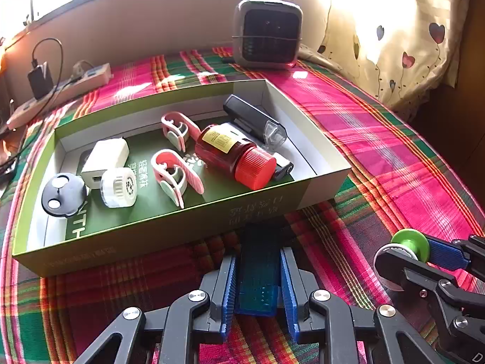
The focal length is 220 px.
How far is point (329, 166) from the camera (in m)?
0.161
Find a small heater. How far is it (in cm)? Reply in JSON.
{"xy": [267, 25], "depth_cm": 27.1}
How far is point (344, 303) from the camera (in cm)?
7.1
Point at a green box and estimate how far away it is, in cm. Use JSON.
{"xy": [101, 234], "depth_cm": 8.9}
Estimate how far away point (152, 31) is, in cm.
35.0
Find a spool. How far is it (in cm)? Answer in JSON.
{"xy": [404, 239], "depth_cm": 12.5}
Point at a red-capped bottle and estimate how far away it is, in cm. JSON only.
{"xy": [226, 150], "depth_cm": 14.3}
